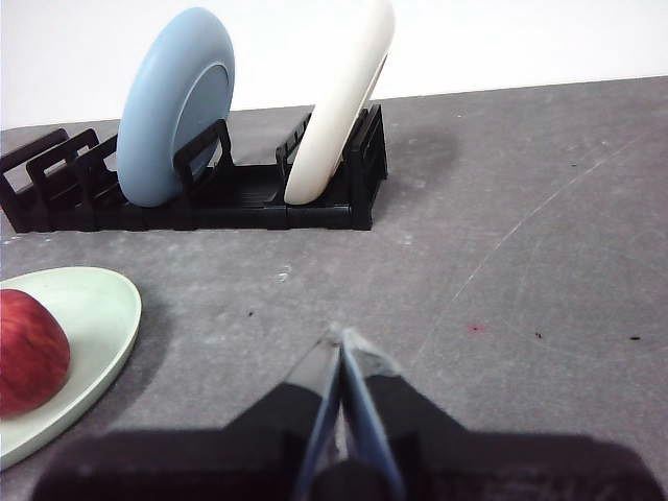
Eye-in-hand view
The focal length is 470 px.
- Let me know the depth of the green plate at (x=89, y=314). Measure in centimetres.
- In this image, the depth of the green plate at (x=89, y=314) is roughly 36.2 centimetres.
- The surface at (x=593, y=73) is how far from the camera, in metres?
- The depth of the surface at (x=593, y=73) is 0.676 metres.
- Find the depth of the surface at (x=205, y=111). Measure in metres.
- The distance from the camera to the surface at (x=205, y=111) is 0.458 metres.
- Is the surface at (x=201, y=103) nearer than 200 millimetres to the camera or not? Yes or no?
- no
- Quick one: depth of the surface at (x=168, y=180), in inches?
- Measured from the camera, the surface at (x=168, y=180) is 17.2 inches away.
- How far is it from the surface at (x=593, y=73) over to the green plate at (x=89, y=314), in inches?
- The green plate at (x=89, y=314) lies at a distance from the surface at (x=593, y=73) of about 27.7 inches.
